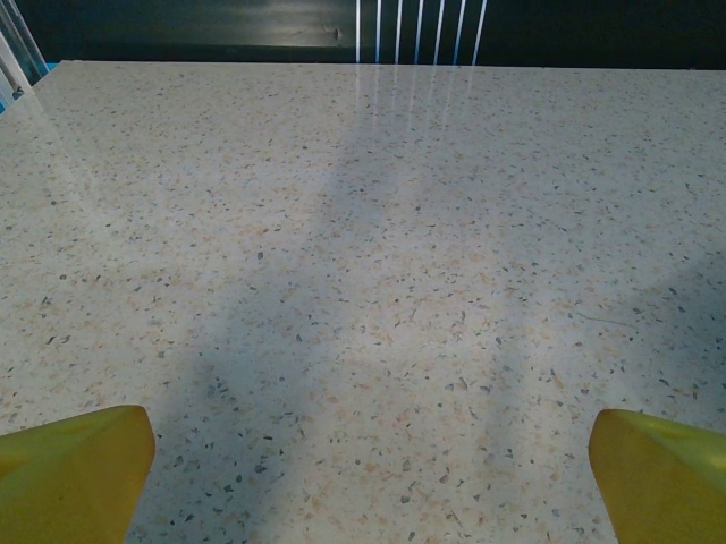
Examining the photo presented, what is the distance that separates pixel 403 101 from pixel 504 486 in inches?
11.42

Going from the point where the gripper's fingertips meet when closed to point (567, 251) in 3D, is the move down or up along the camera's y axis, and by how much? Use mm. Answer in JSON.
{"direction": "up", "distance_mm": 45}

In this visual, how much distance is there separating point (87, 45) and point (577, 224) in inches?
17.92

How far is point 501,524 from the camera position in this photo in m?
0.149

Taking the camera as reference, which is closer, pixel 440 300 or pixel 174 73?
pixel 440 300

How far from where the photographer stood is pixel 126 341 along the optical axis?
19.7 centimetres

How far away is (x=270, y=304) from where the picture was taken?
212 mm

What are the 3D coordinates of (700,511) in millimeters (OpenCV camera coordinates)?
(50, 36, 65)

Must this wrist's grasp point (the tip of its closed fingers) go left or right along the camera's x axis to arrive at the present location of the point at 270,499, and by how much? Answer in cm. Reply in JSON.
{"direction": "left", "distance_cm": 3.4}

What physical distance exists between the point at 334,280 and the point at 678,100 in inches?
13.44

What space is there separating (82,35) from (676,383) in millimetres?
524

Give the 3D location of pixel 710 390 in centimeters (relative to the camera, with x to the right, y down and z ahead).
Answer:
(14.6, 5.0, 18.4)

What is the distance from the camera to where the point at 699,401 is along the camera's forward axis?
18.0 centimetres

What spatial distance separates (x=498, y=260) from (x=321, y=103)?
0.201m

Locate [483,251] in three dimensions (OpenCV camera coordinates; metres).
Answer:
(0.065, -0.011, 0.238)

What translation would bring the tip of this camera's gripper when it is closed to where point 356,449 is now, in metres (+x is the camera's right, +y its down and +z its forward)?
(-0.004, 0.033, 0.073)

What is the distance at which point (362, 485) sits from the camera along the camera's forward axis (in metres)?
0.157

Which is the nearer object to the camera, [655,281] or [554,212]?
[655,281]

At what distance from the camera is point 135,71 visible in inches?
15.26

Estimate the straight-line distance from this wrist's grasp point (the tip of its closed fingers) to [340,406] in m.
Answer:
0.087

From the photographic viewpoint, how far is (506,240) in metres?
0.244

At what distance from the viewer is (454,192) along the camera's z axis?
0.896 feet

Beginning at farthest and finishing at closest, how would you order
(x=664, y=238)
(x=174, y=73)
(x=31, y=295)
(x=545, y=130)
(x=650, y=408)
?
(x=174, y=73) > (x=545, y=130) > (x=664, y=238) > (x=31, y=295) > (x=650, y=408)

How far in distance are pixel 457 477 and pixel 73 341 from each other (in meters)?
0.174

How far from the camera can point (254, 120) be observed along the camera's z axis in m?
0.330

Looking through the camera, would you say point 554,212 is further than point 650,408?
Yes

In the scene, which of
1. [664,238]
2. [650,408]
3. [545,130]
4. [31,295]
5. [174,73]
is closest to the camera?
[650,408]
